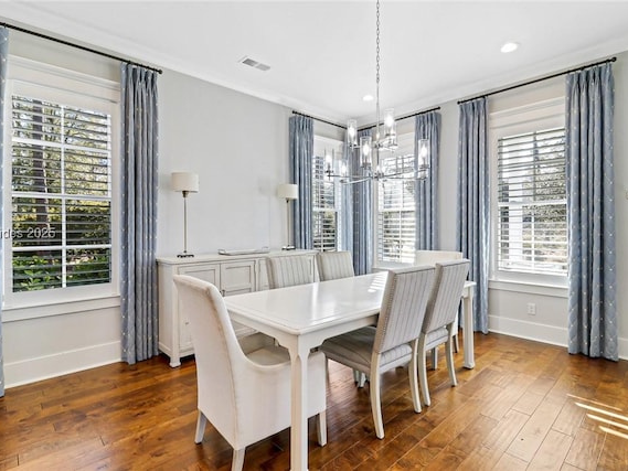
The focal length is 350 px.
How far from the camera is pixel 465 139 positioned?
4.23 meters

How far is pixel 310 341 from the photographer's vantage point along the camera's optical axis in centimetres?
179

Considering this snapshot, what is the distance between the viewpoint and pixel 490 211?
164 inches

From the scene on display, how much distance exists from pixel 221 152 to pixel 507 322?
388cm

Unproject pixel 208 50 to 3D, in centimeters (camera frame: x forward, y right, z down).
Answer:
(341, -102, -179)

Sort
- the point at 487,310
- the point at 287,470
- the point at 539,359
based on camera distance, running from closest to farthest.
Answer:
the point at 287,470 → the point at 539,359 → the point at 487,310

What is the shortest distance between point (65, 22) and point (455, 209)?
4.36 metres

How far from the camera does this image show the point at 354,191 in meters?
5.61

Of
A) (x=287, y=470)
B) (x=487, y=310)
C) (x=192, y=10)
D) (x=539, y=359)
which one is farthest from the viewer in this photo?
(x=487, y=310)

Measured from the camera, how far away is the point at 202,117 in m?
3.93

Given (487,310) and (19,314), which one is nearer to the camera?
(19,314)

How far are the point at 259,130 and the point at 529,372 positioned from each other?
12.8 feet

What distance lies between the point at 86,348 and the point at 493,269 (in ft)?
14.3

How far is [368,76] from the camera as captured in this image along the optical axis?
13.1 feet

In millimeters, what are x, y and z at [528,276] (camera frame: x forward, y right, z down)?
(3928, 2446, 465)

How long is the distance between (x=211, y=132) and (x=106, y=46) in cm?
119

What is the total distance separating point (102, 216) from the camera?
3.29m

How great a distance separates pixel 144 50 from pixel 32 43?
2.77 ft

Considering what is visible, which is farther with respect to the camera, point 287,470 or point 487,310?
point 487,310

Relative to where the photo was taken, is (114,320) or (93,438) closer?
(93,438)

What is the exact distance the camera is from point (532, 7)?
106 inches

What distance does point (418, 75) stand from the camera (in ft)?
13.0

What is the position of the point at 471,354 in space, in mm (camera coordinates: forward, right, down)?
(3116, 1424, 1074)
